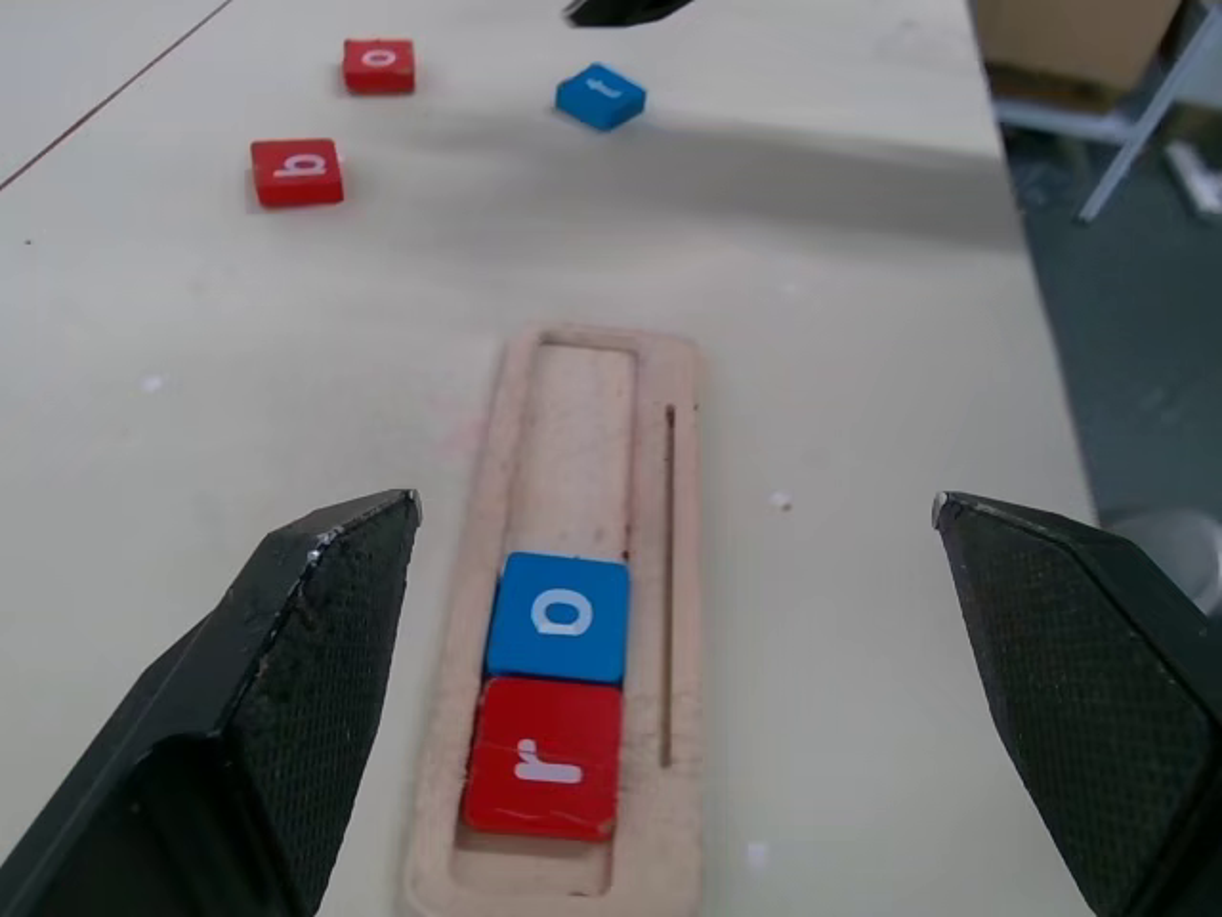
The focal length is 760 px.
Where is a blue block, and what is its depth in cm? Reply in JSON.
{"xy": [562, 606], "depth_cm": 17.7}
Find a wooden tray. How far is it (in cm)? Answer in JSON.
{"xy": [592, 449], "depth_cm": 21.1}
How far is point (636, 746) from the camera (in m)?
0.165
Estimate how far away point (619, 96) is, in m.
0.320
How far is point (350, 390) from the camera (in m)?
0.217
